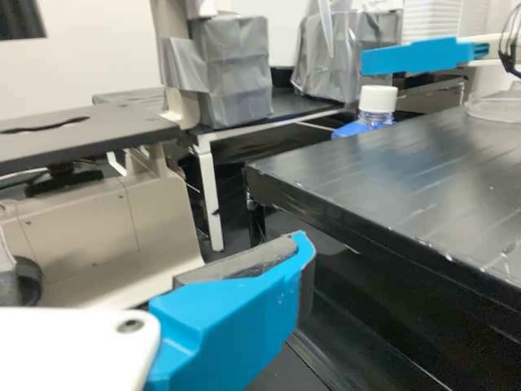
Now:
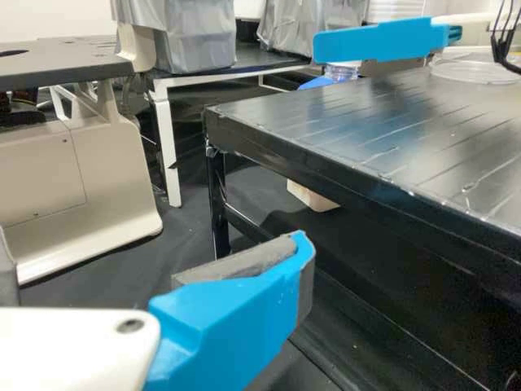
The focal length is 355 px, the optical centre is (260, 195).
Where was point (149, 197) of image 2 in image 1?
[194, 243]
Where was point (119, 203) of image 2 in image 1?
[167, 250]
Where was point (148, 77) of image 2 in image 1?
[193, 133]
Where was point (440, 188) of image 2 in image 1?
[478, 252]
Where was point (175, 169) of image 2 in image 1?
[217, 215]
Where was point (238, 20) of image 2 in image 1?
[273, 70]
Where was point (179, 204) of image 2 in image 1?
[221, 248]
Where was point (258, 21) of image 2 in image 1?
[292, 69]
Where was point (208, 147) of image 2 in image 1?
[249, 200]
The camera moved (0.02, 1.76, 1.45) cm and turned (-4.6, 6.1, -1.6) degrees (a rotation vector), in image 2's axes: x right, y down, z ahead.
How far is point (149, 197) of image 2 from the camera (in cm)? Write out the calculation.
In image 1: (194, 243)
Lens distortion: small
Without the rotation = (194, 243) rotated by (4.6, -6.1, 1.6) degrees = (154, 213)
Disparity in y = 213 - 197 = 16 px
Pixels from centre = 213 - 195 = 18 px
Depth = (focal length * move down - pixels from centre * move ahead) / disparity = (355 * 1.76 - 18 * 1.45) / 16 = (624.8 - 26.1) / 16 = 598.7 / 16 = 37.4 cm
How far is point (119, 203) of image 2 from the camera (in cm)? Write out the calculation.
In image 1: (167, 250)
Lens distortion: small
Without the rotation = (167, 250) rotated by (4.6, -6.1, 1.6) degrees = (125, 219)
Disparity in y = 219 - 203 = 16 px
Pixels from centre = 219 - 195 = 24 px
Depth = (focal length * move down - pixels from centre * move ahead) / disparity = (355 * 1.76 - 24 * 1.45) / 16 = (624.8 - 34.8) / 16 = 590 / 16 = 36.9 cm
